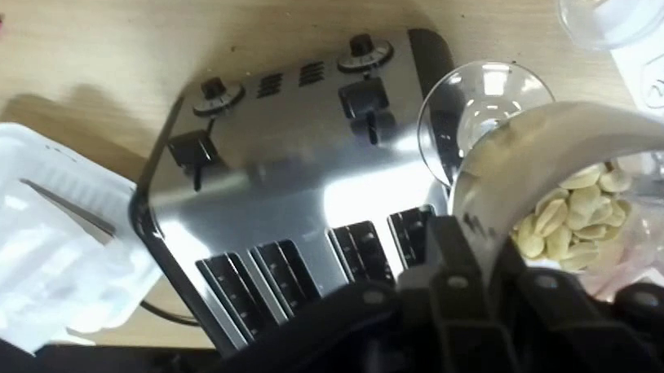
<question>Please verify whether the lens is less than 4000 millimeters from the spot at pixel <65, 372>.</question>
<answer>Yes.</answer>
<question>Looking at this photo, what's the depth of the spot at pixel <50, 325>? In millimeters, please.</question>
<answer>709</answer>
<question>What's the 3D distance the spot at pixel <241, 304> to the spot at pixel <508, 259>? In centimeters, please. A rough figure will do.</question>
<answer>43</answer>
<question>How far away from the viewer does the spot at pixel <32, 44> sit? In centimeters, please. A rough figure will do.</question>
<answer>57</answer>
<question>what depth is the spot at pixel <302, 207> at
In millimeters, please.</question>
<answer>462</answer>
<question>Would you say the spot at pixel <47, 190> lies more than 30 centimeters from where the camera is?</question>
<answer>Yes.</answer>
